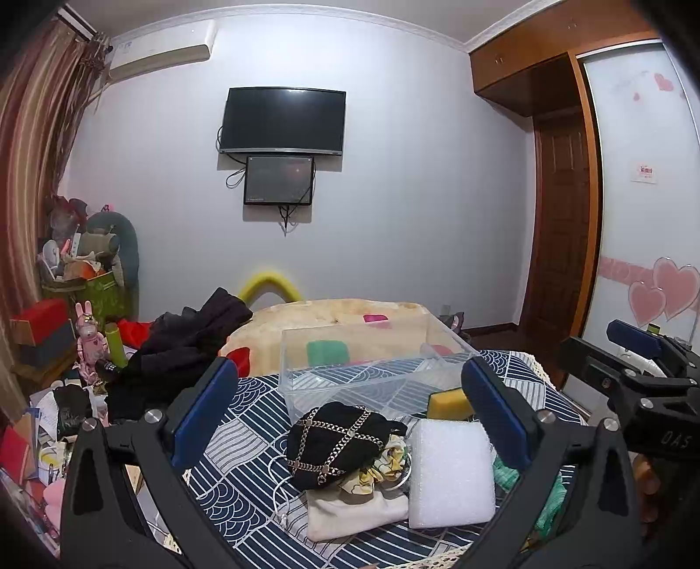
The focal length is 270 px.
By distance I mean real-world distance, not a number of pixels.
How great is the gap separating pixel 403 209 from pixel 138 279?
1.83m

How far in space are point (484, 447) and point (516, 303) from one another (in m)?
2.45

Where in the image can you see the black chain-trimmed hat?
(339, 440)

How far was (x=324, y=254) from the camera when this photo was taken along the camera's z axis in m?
1.65

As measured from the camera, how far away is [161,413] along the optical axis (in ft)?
0.21

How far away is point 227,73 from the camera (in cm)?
119.7

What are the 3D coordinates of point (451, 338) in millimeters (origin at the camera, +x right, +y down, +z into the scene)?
(153, 84, 383)

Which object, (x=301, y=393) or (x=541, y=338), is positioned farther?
(x=541, y=338)

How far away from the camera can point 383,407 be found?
301mm

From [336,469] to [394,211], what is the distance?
165.5 centimetres

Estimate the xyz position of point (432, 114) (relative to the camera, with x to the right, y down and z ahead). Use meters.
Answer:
(0.586, -1.193, 1.584)

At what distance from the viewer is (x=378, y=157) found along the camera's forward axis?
62.23 inches

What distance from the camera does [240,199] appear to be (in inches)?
56.94

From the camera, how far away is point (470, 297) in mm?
2026

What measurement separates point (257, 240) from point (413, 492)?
5.076 feet

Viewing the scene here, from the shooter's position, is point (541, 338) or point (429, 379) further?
point (541, 338)

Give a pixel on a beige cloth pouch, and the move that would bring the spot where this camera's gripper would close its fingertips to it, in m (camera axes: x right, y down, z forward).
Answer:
(354, 510), offset (0.003, 0.166, 0.044)

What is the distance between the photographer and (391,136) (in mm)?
1564

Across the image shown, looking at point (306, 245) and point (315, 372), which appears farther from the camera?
point (306, 245)
